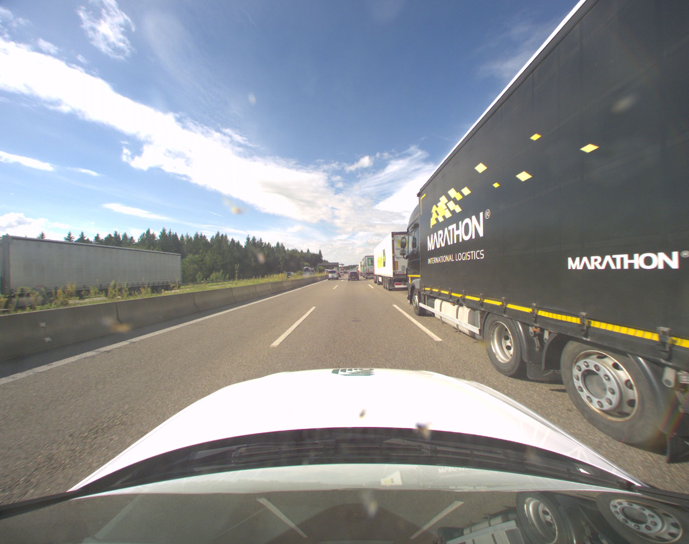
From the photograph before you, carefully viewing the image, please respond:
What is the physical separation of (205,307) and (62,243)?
13041 mm

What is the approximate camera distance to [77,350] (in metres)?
5.32

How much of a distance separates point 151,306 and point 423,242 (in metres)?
8.98

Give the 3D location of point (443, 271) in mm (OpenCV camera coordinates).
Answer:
(2155, 14, 5880)

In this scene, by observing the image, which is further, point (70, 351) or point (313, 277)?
point (313, 277)

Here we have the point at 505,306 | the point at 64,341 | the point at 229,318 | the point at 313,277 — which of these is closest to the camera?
the point at 505,306

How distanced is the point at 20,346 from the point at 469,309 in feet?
28.8

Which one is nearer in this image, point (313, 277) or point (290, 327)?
point (290, 327)

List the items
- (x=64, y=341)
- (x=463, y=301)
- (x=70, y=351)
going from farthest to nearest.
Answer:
1. (x=64, y=341)
2. (x=70, y=351)
3. (x=463, y=301)

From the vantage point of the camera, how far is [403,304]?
11503mm

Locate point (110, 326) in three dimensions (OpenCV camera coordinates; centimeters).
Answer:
(-645, 151, 698)

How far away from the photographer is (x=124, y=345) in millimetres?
5632

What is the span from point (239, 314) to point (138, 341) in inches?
152

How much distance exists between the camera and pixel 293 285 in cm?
2860

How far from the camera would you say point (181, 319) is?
345 inches

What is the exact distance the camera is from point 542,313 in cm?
297

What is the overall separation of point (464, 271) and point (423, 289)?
2735mm

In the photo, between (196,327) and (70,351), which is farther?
(196,327)

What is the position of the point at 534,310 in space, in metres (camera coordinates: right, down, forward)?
(2.14, 0.46, 2.98)

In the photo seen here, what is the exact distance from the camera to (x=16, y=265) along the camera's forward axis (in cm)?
1383

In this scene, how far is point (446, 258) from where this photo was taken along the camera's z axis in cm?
569

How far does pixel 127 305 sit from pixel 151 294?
3.19 m

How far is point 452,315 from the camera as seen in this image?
5.64 metres
